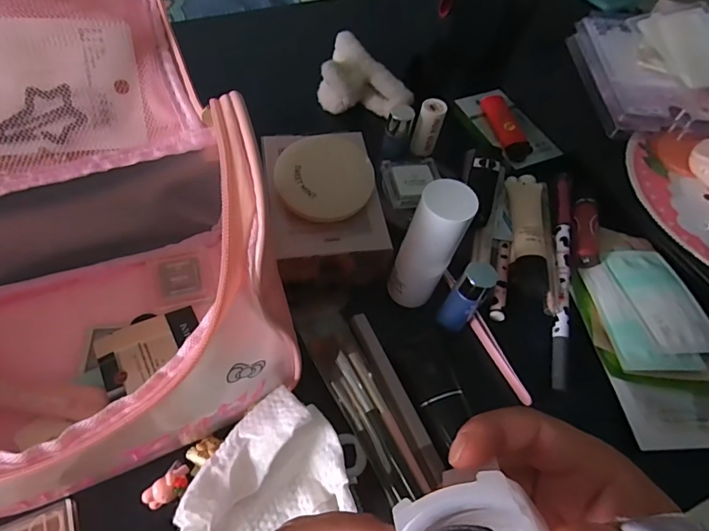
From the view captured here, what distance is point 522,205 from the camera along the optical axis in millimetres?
362

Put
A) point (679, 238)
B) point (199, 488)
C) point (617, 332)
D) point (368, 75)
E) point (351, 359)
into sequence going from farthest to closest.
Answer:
1. point (368, 75)
2. point (679, 238)
3. point (617, 332)
4. point (351, 359)
5. point (199, 488)

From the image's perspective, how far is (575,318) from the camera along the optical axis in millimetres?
323

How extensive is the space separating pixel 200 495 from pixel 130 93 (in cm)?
21.7

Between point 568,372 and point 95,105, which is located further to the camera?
point 568,372

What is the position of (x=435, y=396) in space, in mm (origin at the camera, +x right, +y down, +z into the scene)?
(50, 82, 287)

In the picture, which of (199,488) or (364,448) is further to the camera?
(364,448)

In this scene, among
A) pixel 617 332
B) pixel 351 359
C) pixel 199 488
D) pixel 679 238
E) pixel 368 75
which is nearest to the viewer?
pixel 199 488

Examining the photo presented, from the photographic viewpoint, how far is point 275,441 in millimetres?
224

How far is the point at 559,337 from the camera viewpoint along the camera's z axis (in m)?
0.321

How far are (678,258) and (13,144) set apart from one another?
0.445 metres

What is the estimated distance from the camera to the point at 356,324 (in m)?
0.307

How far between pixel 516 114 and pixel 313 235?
0.260m

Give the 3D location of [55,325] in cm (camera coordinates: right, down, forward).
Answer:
(-19.8, 4.0, 27.9)

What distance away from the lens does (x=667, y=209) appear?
377 mm

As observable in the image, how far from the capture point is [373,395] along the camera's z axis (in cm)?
27.5

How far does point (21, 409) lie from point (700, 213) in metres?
0.495

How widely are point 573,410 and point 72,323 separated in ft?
1.092

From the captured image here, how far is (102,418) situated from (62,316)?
15.7 centimetres

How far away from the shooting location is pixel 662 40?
1.457 feet

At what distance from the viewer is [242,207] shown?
0.182 metres

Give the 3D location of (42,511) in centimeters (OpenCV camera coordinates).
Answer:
(-16.4, 12.9, 22.1)

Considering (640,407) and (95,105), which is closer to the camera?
(95,105)
